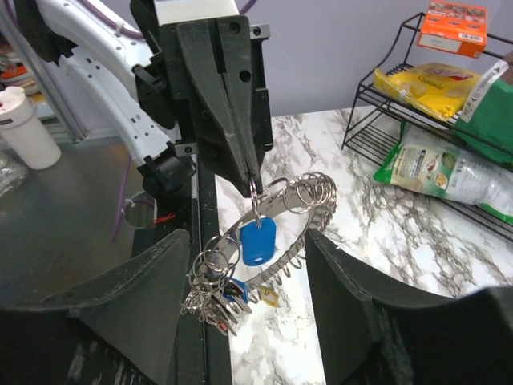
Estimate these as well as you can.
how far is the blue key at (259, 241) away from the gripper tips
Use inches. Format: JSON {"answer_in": 1.2}
